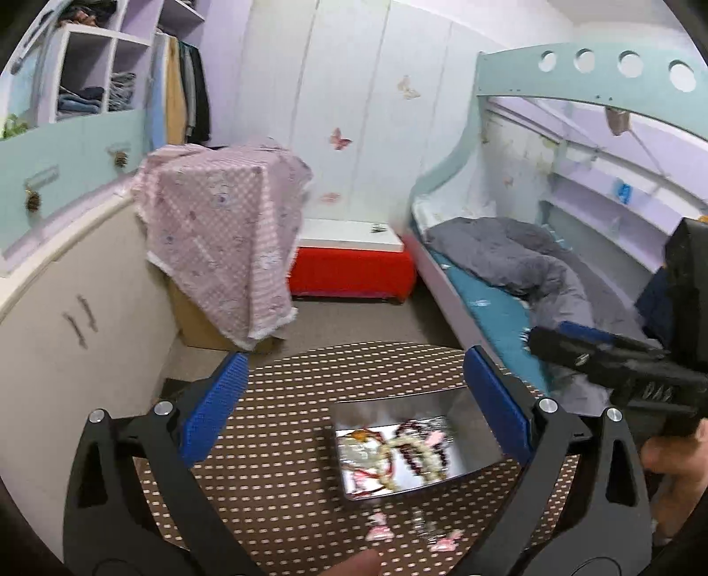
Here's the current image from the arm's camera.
- Which one's nearer, the tin @ (469, 412) or the spot at (563, 252)? Tell me briefly.
- Closer: the tin @ (469, 412)
- Tell me the distance from the viewpoint to the spot at (385, 146). Tell me briefly.
- Its depth is about 57.6 inches.
- What's the camera's distance to the spot at (500, 280)? Tell me briefly.
- Roughly 43.9 inches from the viewpoint.
- how far away is the spot at (450, 410) from the camera in this shot
Tell me briefly.
- Maybe 10.6 inches.
- am i right that the spot at (324, 427) is further from camera than the spot at (470, 167)
Answer yes or no.
- No.
- Distance of the spot at (379, 288) from the lens? Tell me briefly.
- I'd estimate 60.7 inches.
- How far apart, point to point, are the tin @ (469, 412) and the spot at (470, 167)? Tell me briefly.
- I get 66.9 inches.
